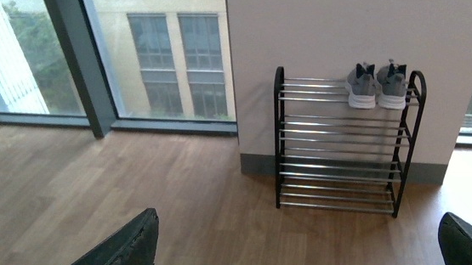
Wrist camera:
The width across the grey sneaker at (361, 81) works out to 9cm.
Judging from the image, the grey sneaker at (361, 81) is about 13cm long.
